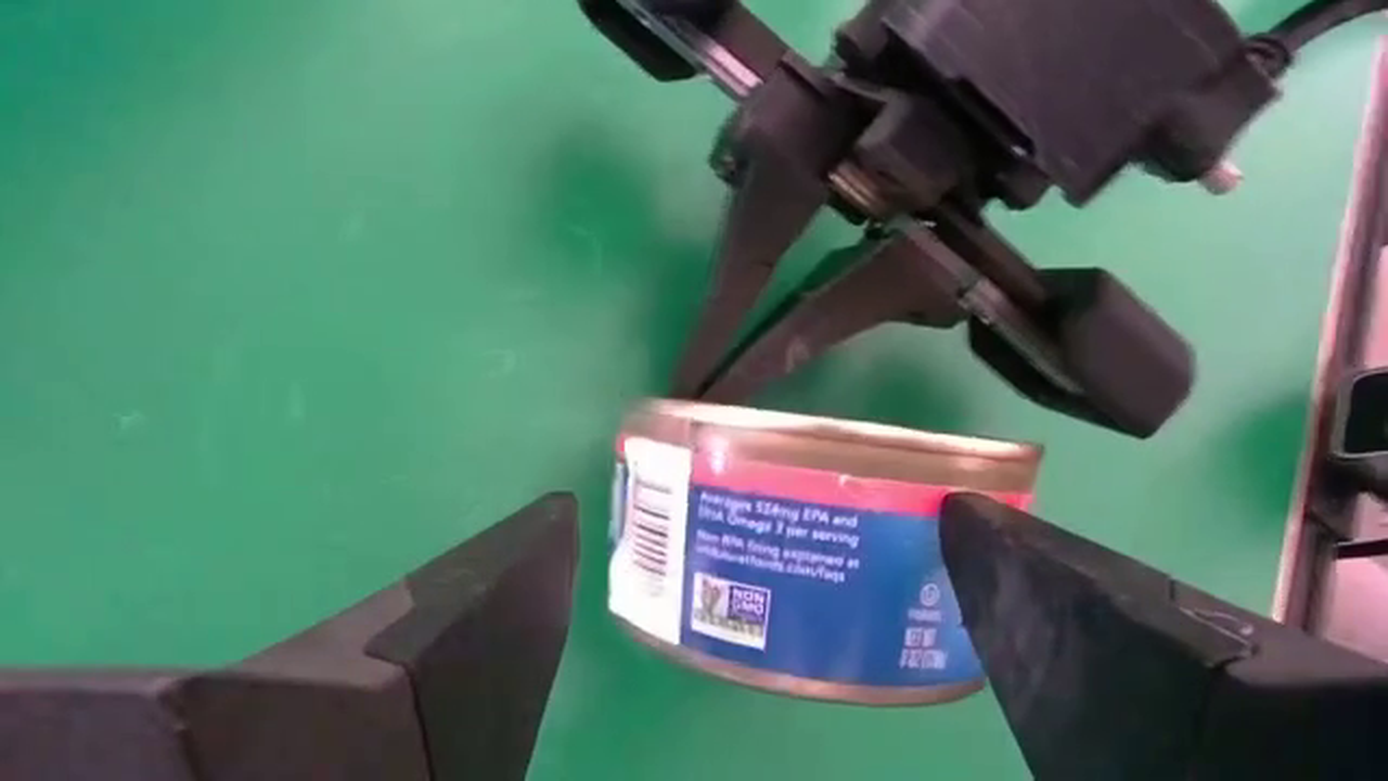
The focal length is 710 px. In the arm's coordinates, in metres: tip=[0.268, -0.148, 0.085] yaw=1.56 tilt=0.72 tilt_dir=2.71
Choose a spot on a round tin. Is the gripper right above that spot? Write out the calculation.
Round tin: at (825, 575)
Spot straight below the gripper: (765, 519)
Offset right in the image ≈ 0.009 m
Offset up in the image ≈ -0.008 m
Image right, in the arm's axes = (cos(yaw), sin(yaw)) = (cos(1.56), sin(1.56)) = (0.011, 1.000)
Image up, in the arm's axes = (-sin(yaw), cos(yaw)) = (-1.000, 0.011)
Move = offset right × image right + offset up × image up = 0.009 × (0.011, 1.000) + (-0.008) × (-1.000, 0.011) = (0.008, 0.009) m
New position = tip + move = (0.268, -0.148) + (0.008, 0.009) = (0.276, -0.139) m
Length of the move = √(0.008² + 0.009²) = 0.012 m
Lined up (within 0.02 m)? 0.012 < 0.02, so yes
